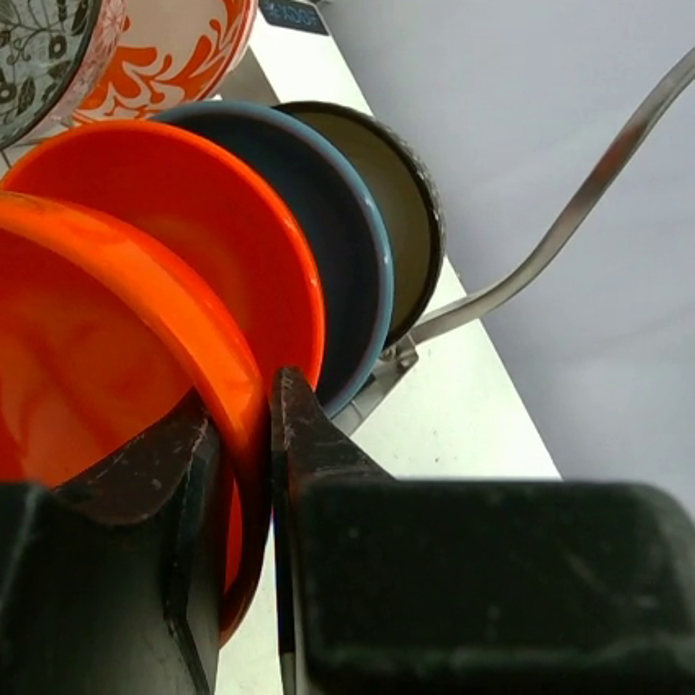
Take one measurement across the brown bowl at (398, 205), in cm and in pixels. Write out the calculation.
Physical span ~ 8.5 cm
Opposite edges: (335, 105), (428, 302)
Span in pixels = sqrt((428 - 335)**2 + (302 - 105)**2) = 218 px
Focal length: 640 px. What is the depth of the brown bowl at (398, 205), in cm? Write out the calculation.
Distance = focal length * physical span / span in pixels = 640 * 8.5 / 218 = 25.0 cm
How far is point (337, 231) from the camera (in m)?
0.204
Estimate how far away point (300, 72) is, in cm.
54.0
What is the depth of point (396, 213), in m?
0.248
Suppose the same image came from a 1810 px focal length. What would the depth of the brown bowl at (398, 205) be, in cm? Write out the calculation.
Distance = focal length * physical span / span in pixels = 1810 * 8.5 / 218 = 70.6 cm
